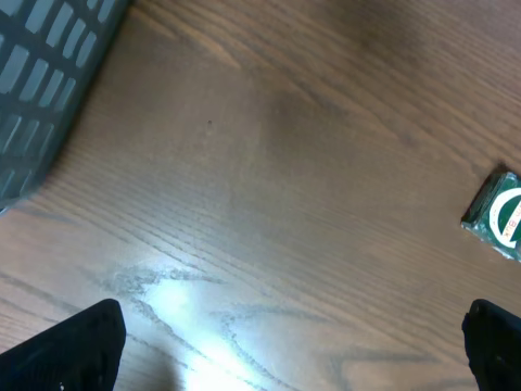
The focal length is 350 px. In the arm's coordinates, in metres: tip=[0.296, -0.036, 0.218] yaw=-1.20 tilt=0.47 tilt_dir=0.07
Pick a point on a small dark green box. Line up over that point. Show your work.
Small dark green box: pixel (509, 215)
Where the gripper would land: (252, 230)
Offset right in the picture ≈ 0.237 m
Offset up in the picture ≈ 0.016 m
Picture right, in the arm's axes = (cos(yaw), sin(yaw)) = (cos(-1.20), sin(-1.20)) = (0.362, -0.932)
Picture up, in the arm's axes = (-sin(yaw), cos(yaw)) = (0.932, 0.362)
Move = offset right * picture right + offset up * picture up = 0.237 * (0.362, -0.932) + 0.016 * (0.932, 0.362) = (0.101, -0.215) m
New position = tip + move = (0.296, -0.036) + (0.101, -0.215) = (0.397, -0.251) m
Length of the move = sqrt(0.101^2 + (-0.215)^2) = 0.238 m
Lined up to begin with (within 0.02 m)? 0.238 >= 0.02, so no
